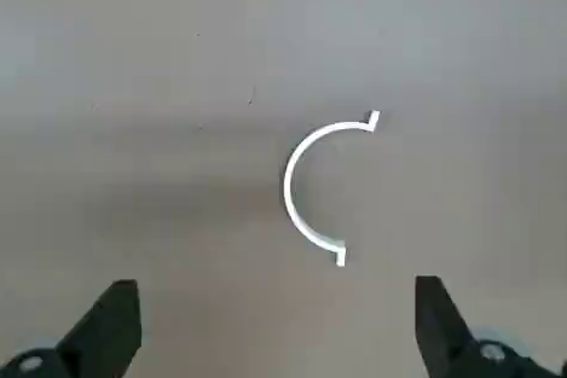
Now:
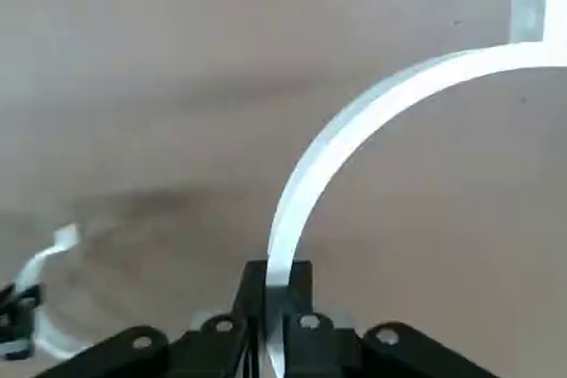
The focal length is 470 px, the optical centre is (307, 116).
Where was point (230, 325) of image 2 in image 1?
on the gripper
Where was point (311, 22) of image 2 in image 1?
[77, 20]
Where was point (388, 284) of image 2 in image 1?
[131, 249]
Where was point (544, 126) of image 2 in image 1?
[262, 124]
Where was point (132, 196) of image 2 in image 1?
out of view
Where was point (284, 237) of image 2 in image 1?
moved
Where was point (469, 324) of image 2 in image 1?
[198, 289]
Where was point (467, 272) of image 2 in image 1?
[197, 243]
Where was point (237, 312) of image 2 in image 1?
on the gripper
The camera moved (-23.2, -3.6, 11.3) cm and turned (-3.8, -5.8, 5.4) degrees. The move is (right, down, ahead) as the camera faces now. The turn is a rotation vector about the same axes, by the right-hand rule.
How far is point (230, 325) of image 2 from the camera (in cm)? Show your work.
Same point in image 1: it moves with the camera, so can't triangulate
Estimated depth: about 10.9 cm
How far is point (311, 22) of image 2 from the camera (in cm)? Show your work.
Same point in image 1: (77, 20)
Lens distortion: small
Without the rotation = (77, 20) rotated by (3.8, 5.8, -5.4) degrees = (122, 11)
Disparity in x = 122 - 311 = -189 px
Pixels from centre = 122 - 307 = -185 px
Depth = (focal length * move right - pixels from centre * move ahead) / disparity = (470 * (-23.2) - (-185) * 11.3) / (-189) = (-10904 - (-2090.5)) / (-189) = -8813.5 / (-189) = 46.6 cm
